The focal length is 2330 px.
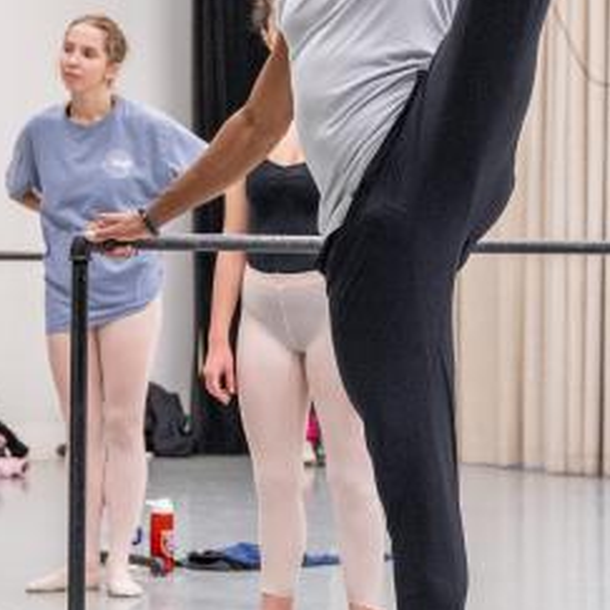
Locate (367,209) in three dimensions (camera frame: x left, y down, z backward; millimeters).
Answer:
(-93, -141, -3441)

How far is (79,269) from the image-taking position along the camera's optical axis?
13.2ft

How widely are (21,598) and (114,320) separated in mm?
774

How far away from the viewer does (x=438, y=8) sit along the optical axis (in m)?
3.48

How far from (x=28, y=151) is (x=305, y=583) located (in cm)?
138

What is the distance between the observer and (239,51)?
37.1 ft

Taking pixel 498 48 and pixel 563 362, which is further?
pixel 563 362

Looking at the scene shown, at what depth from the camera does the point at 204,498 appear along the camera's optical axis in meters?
8.92

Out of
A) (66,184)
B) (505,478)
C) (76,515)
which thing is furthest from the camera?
(505,478)

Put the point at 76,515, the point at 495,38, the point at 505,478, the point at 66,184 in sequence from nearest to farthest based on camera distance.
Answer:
the point at 495,38 < the point at 76,515 < the point at 66,184 < the point at 505,478

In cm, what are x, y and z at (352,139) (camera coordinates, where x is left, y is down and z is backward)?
(-7, -25, -345)

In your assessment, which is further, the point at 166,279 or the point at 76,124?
the point at 166,279

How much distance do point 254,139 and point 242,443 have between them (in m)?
7.25

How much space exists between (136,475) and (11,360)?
4.75m

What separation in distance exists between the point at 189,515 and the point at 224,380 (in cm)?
281

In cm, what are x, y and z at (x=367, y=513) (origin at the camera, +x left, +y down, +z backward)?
(-13, 43, -481)

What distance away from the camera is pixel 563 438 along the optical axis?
10224mm

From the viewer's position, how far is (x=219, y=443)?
11.2m

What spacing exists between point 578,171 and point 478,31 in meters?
7.08

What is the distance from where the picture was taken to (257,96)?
3.84 metres

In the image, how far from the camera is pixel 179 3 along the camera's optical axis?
11.4m

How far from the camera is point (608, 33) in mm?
10173

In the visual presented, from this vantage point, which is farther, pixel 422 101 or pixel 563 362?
pixel 563 362
